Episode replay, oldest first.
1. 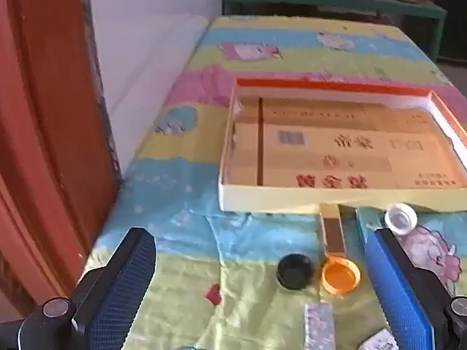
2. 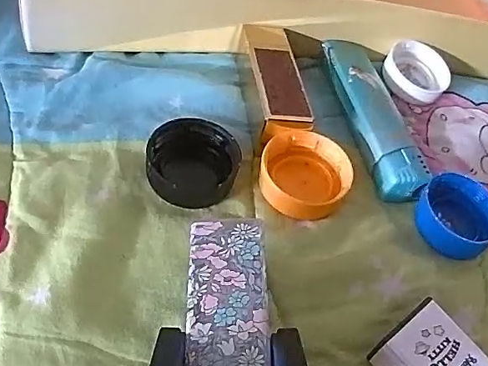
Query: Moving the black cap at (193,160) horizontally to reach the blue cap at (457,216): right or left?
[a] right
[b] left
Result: [a] right
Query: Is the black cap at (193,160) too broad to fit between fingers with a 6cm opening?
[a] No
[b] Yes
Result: [a] No
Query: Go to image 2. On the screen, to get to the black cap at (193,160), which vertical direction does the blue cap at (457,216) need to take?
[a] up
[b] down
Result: [a] up
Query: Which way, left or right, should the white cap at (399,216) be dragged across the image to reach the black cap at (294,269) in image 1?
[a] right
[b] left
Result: [b] left
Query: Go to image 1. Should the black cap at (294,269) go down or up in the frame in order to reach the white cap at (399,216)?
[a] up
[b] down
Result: [a] up
